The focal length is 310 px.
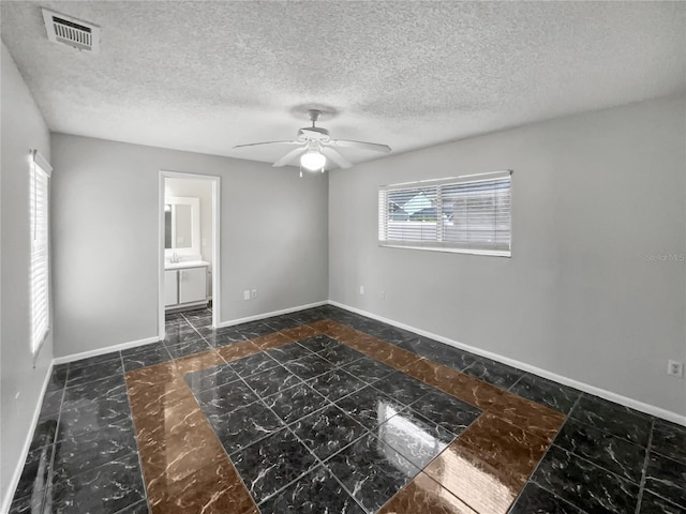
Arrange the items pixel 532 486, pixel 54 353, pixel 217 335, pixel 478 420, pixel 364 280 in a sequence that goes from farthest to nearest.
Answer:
pixel 364 280
pixel 217 335
pixel 54 353
pixel 478 420
pixel 532 486

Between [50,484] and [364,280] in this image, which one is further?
[364,280]

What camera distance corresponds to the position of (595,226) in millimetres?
2643

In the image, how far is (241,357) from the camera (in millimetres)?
3457

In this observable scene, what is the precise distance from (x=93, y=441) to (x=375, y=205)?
12.9 ft

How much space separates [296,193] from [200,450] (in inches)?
151

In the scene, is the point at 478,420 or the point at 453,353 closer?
the point at 478,420

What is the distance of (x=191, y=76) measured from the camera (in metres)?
2.04

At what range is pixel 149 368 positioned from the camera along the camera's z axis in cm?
317

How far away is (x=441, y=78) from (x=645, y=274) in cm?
220

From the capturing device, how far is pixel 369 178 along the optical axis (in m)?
4.74

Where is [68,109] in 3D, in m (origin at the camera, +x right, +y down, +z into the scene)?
(-2.29, -1.23, 2.58)

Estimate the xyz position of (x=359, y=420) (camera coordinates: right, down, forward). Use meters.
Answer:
(0.13, 1.24, 2.35)

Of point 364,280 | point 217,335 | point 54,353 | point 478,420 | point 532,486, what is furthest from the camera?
point 364,280

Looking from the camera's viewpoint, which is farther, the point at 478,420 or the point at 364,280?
the point at 364,280

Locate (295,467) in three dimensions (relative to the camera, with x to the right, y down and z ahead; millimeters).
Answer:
(-290, 1280, 1888)

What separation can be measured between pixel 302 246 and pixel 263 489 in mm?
3837

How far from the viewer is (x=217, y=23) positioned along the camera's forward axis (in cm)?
152

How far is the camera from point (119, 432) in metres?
2.21

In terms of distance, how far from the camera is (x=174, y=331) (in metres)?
4.27

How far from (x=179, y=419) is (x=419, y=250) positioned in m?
3.14

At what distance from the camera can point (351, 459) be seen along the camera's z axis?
195 centimetres

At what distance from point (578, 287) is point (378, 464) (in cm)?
228
